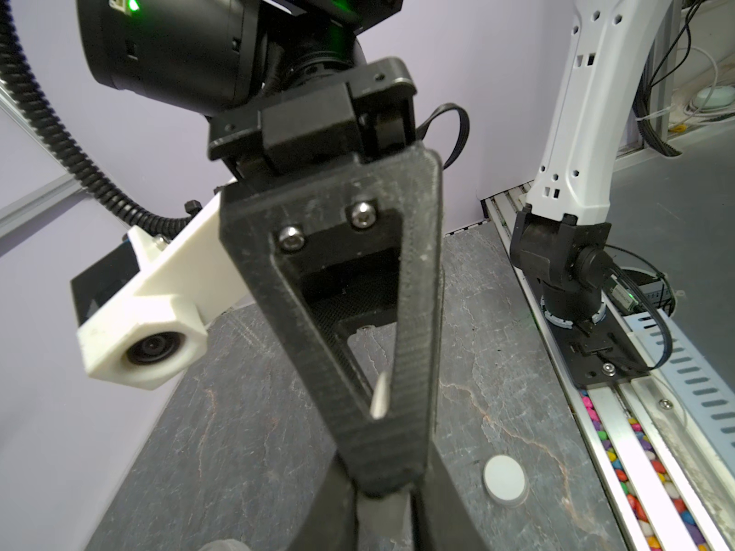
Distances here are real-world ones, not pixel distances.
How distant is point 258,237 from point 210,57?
3.29 inches

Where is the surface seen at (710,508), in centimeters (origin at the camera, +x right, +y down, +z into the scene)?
(26.5, 16.8, 22.9)

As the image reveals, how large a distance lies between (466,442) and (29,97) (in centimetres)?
39.7

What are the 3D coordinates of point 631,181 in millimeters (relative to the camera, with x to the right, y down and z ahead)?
(435, -145, 490)

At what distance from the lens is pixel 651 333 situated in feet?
1.076

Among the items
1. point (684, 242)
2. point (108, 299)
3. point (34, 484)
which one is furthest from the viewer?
point (34, 484)

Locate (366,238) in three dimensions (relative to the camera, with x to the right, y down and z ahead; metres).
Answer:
(0.000, -0.009, 0.084)

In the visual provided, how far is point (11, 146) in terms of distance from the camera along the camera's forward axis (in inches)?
22.42

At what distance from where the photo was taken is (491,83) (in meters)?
0.526

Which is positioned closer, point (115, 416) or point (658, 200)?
point (658, 200)

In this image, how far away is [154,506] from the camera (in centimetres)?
48.0

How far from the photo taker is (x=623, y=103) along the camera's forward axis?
239mm

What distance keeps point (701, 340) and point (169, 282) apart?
0.455m

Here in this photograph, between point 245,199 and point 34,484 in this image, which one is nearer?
point 245,199

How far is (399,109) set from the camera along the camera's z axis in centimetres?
8.8

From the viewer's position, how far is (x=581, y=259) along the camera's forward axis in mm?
282

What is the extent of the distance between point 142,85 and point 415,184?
4.54 inches

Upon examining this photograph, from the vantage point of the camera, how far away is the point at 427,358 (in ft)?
0.234

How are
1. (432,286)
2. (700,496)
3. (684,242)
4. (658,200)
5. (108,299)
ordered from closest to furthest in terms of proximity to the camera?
1. (432,286)
2. (108,299)
3. (700,496)
4. (684,242)
5. (658,200)

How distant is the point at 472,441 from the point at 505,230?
357 millimetres

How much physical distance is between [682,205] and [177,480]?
838 mm

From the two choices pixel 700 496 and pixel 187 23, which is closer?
pixel 187 23

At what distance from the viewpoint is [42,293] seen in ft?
1.837
